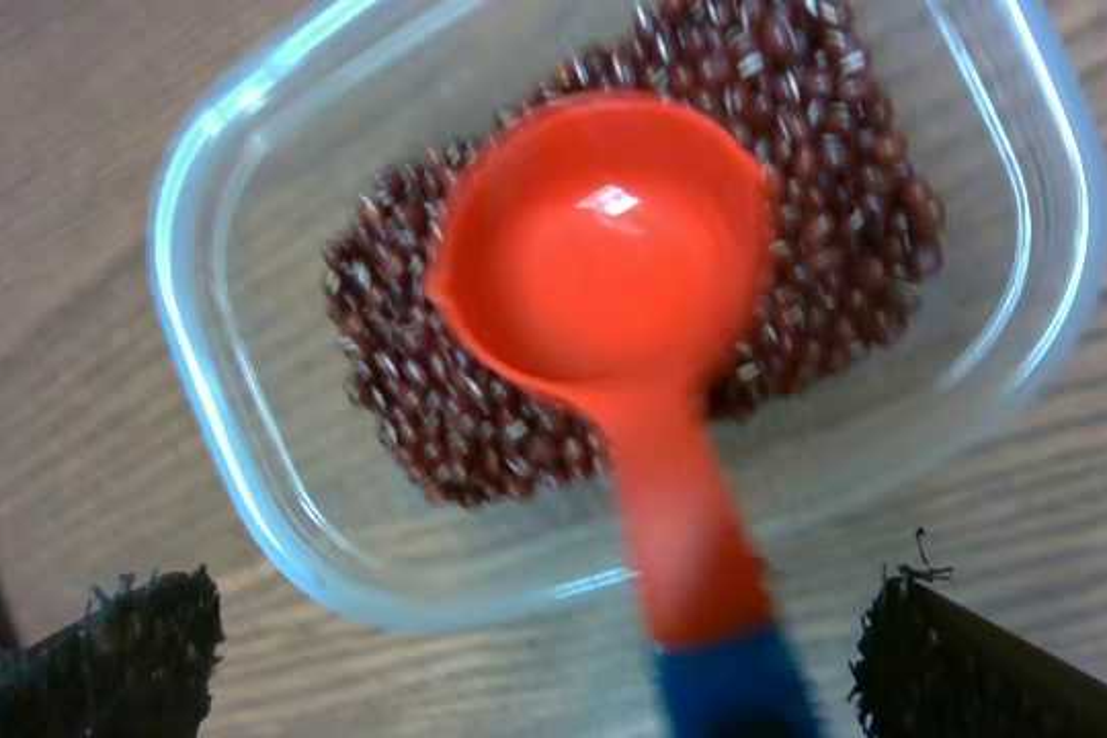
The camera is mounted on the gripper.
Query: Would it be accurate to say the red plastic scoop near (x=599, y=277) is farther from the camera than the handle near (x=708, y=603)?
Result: Yes.
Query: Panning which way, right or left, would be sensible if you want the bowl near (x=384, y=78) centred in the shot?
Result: Left.
